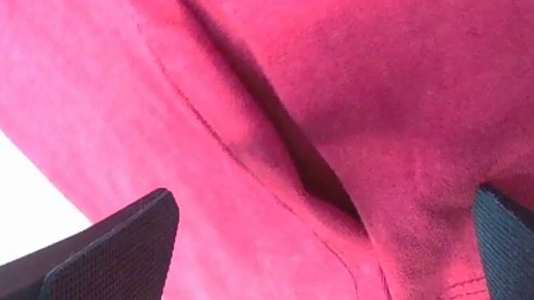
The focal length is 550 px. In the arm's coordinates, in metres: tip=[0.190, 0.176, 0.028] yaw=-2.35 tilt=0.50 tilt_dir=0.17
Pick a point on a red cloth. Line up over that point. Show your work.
Red cloth: pixel (317, 11)
Spot straight below the gripper: (334, 183)
Offset right in the image ≈ -0.006 m
Offset up in the image ≈ 0.049 m
Image right, in the arm's axes = (cos(yaw), sin(yaw)) = (cos(-2.35), sin(-2.35)) = (-0.703, -0.711)
Image up, in the arm's axes = (-sin(yaw), cos(yaw)) = (0.711, -0.703)
Move = offset right × image right + offset up × image up = -0.006 × (-0.703, -0.711) + 0.049 × (0.711, -0.703) = (0.039, -0.030) m
Target = tip + move = (0.190, 0.176) + (0.039, -0.030) = (0.229, 0.146) m
Length of the move = √(0.039² + (-0.030)²) = 0.049 m
Lined up before the move (within 0.02 m)? 0.049 ≥ 0.02, so no
